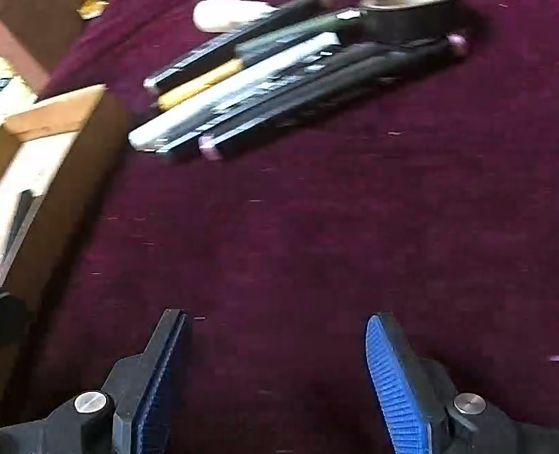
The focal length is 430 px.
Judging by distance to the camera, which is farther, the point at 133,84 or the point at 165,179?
the point at 133,84

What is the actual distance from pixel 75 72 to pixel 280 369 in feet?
1.385

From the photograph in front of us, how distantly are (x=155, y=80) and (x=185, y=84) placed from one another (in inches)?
1.49

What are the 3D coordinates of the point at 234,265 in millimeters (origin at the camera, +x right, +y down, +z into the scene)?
(-20, 17, 193)

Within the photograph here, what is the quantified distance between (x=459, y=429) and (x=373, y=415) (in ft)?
0.222

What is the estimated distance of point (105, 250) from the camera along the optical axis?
0.794ft

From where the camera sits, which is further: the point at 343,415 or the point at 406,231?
the point at 406,231

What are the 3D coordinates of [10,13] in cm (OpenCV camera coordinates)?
(-84.7, -66.7, 103.1)

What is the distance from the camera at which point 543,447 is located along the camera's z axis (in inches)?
2.50

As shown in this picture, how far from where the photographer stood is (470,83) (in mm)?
184

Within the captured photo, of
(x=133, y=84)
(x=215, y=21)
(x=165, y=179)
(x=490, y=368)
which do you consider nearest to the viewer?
(x=490, y=368)

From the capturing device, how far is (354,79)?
0.660 ft

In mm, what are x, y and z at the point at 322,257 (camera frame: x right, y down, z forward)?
(17, 13, 175)

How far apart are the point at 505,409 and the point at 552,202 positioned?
0.078m

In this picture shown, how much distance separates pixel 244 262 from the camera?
19.1 centimetres

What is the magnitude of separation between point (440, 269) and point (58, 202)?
22.9cm

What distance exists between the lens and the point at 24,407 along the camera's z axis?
0.207m

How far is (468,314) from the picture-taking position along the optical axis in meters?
0.136

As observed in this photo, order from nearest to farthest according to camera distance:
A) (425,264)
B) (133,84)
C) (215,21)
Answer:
(425,264), (215,21), (133,84)

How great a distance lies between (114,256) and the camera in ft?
0.770

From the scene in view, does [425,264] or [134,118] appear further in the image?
[134,118]

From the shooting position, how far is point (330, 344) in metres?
0.154

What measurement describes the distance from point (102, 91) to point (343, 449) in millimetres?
267
